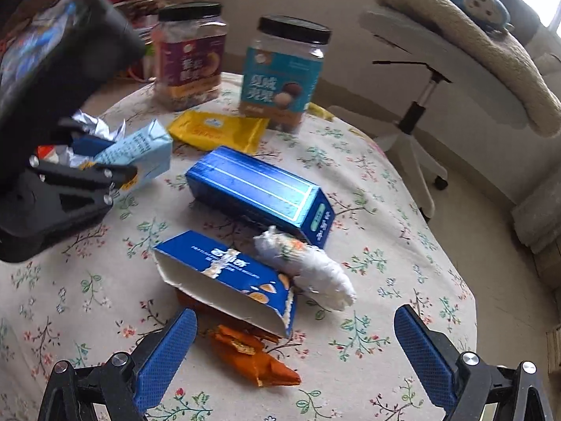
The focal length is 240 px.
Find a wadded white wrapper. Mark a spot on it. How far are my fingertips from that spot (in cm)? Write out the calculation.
Where the fingertips would meet: pixel (299, 308), depth ≈ 12.9 cm
Wadded white wrapper: pixel (309, 271), depth ≈ 17.8 cm
Forward = object depth - fingertip depth = 17.8 - 12.9 = 4.9 cm
Right of the fingertips ≈ 0.8 cm
Down from the fingertips ≈ -1.4 cm
Total distance = sqrt(forward^2 + right^2 + down^2) = sqrt(4.9^2 + 0.8^2 + (-1.4)^2) = 5.2 cm
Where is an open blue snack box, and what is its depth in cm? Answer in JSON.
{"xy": [226, 279], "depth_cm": 14.5}
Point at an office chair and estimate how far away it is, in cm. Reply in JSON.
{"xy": [455, 74], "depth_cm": 34.0}
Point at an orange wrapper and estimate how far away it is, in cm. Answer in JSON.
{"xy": [253, 358], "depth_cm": 14.9}
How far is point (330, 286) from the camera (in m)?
0.176
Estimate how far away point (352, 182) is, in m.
0.284
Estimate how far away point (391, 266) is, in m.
0.246
